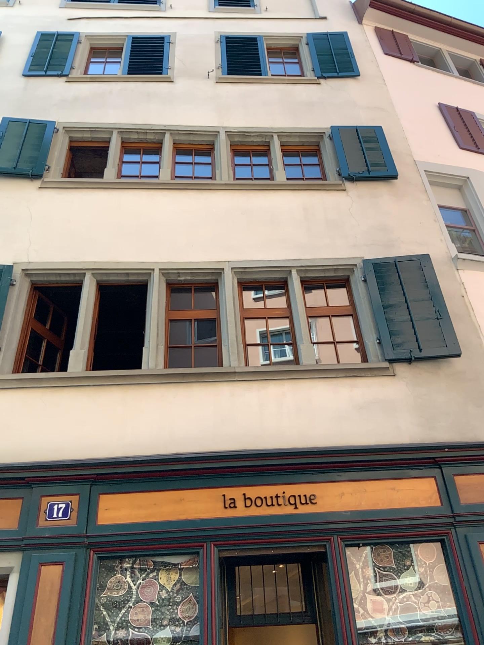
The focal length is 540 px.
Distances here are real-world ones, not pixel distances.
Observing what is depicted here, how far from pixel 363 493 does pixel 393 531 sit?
0.38 m

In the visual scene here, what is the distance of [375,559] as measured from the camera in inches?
174

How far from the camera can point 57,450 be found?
4758 mm

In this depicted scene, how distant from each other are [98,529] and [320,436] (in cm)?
206

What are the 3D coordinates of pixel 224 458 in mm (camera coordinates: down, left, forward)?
(1203, 163, 4711)

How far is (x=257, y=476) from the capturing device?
4.70m

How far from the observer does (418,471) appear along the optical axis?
15.4 ft

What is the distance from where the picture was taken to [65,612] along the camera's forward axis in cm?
410

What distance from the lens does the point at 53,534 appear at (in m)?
4.39

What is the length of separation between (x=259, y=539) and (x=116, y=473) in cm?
133

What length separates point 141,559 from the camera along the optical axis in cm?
443

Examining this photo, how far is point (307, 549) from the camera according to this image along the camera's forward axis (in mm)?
4406

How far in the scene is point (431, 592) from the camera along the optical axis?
14.1 feet

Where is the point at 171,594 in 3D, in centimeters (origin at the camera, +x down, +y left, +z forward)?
(220, 57, 432)

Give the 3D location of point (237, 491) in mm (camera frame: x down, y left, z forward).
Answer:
(1463, 52, 4629)
